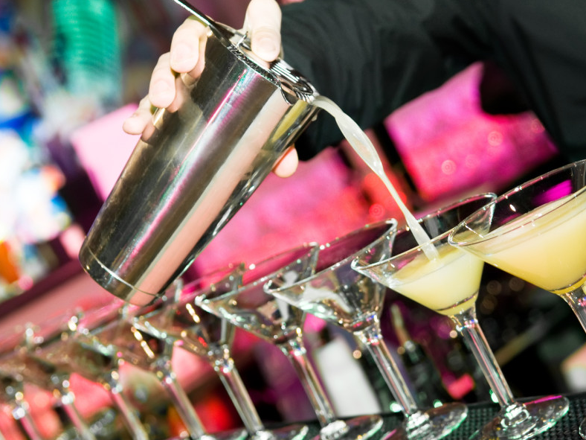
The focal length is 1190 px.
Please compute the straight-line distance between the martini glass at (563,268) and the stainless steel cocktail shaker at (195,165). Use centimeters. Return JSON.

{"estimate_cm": 23.7}

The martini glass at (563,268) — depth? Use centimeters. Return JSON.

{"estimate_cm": 66.9}

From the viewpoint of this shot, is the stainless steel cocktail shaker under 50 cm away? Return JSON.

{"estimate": false}

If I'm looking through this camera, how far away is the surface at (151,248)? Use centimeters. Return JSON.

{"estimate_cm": 76.7}

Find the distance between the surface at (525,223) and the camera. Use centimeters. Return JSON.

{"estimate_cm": 64.2}

